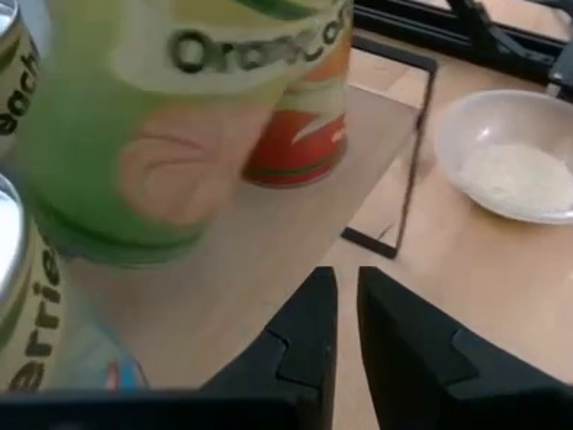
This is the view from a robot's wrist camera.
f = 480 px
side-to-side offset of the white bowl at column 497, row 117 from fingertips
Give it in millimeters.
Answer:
170 millimetres to the right
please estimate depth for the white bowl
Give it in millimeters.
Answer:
448 millimetres
